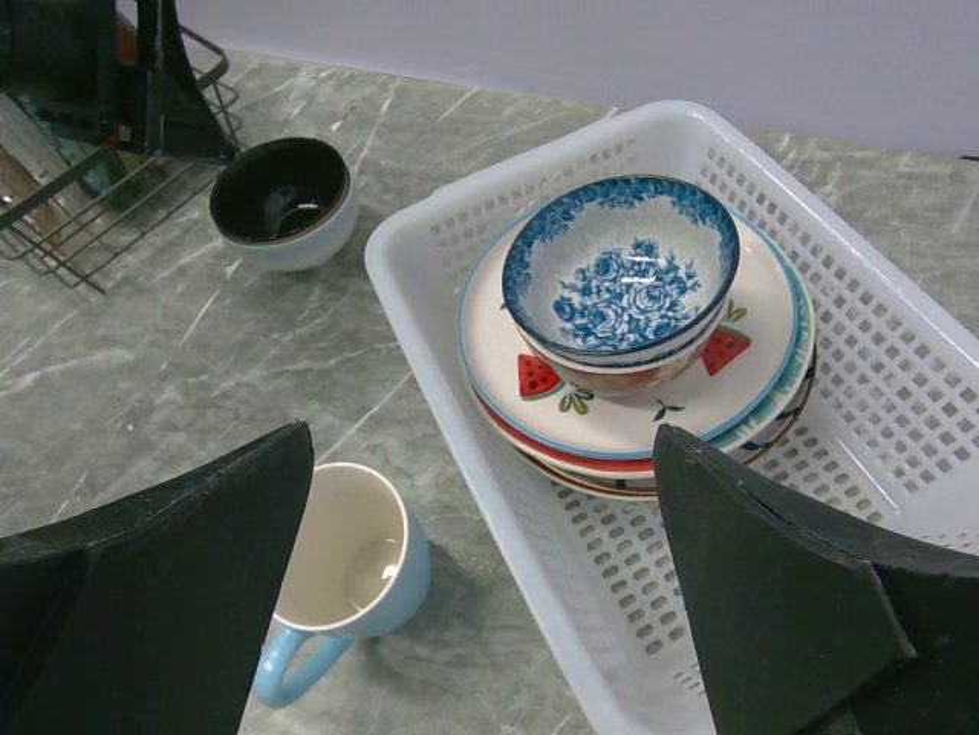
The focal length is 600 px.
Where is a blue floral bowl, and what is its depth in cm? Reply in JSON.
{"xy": [620, 271], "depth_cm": 35.3}
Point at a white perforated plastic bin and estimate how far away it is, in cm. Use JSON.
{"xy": [881, 444], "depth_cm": 36.4}
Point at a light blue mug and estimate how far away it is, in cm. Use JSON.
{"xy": [358, 573], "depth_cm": 38.0}
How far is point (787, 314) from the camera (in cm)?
34.7
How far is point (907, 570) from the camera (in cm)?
6.0
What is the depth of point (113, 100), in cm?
35.5
